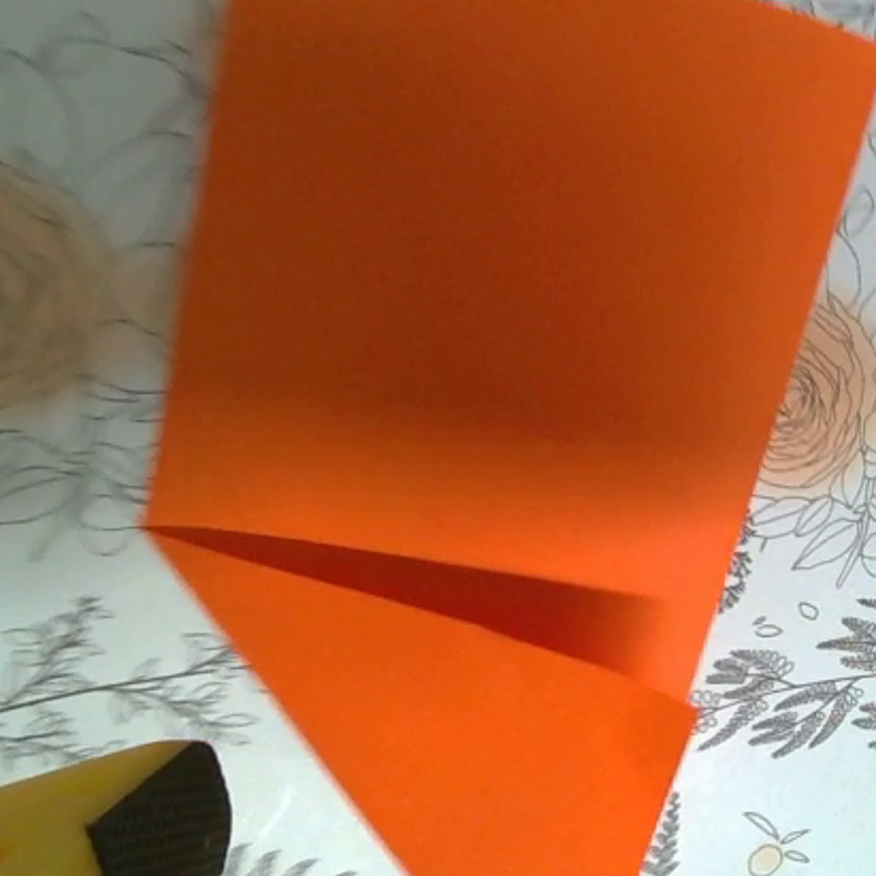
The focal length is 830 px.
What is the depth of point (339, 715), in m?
0.145
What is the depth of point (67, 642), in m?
0.135
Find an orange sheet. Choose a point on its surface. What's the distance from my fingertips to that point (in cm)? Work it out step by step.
Where the fingertips would meet: at (577, 776), depth ~ 9.4 cm
Orange sheet: at (523, 199), depth ~ 13.2 cm
Forward = object depth - fingertip depth = 13.2 - 9.4 = 3.8 cm
Right of the fingertips ~ -0.8 cm
Down from the fingertips ~ -7.8 cm
Total distance = sqrt(forward**2 + right**2 + down**2) = sqrt(3.8**2 + (-0.8)**2 + (-7.8)**2) = 8.7 cm
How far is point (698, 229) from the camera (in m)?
0.132
